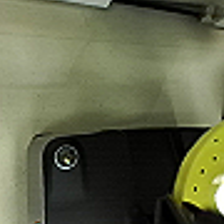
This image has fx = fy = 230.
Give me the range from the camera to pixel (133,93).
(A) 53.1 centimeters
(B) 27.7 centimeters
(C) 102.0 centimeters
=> (C)
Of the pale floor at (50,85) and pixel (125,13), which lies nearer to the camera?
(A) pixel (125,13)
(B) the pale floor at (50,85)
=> (B)
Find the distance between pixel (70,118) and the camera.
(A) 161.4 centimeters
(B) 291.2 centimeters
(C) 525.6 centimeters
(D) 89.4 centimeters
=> (D)
